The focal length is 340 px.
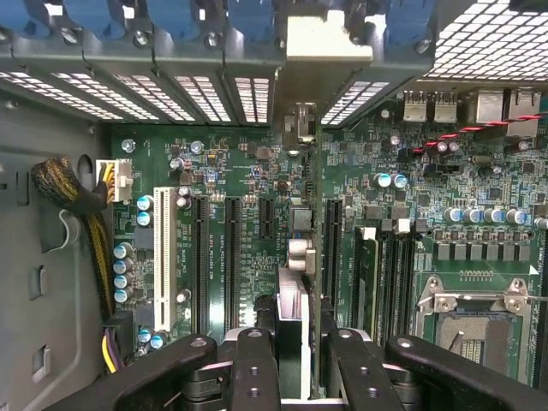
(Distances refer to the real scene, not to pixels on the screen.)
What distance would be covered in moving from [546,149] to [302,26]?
0.203 m

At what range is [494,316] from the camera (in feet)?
0.707

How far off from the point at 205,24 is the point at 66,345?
172mm

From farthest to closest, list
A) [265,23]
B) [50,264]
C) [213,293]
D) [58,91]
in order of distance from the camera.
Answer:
[213,293] → [50,264] → [58,91] → [265,23]

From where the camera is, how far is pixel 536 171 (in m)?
0.212

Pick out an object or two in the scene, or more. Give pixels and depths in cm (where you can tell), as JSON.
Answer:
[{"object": "green motherboard", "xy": [230, 170], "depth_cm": 20.8}, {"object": "gpu", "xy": [294, 282]}]

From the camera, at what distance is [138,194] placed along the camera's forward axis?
207 mm

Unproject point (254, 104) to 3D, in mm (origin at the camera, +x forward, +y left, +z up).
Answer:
(153, 8, 48)

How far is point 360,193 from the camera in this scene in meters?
0.210

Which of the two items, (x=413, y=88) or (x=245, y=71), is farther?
(x=413, y=88)

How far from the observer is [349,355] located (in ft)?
0.307

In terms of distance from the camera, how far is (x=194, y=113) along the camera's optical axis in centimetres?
17.1

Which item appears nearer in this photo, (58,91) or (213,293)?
(58,91)

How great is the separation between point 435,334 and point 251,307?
0.120 metres

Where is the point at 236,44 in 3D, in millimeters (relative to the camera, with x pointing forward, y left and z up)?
(97, 11, 48)

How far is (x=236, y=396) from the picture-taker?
2.90 inches

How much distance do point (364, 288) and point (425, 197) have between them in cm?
7.1

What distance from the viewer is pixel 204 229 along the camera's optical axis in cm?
20.6
